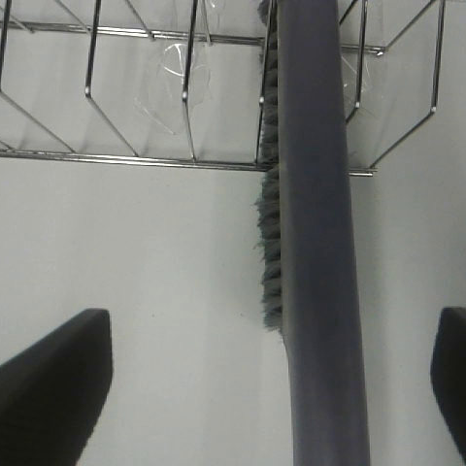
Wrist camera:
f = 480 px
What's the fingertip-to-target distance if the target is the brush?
around 8.3 cm
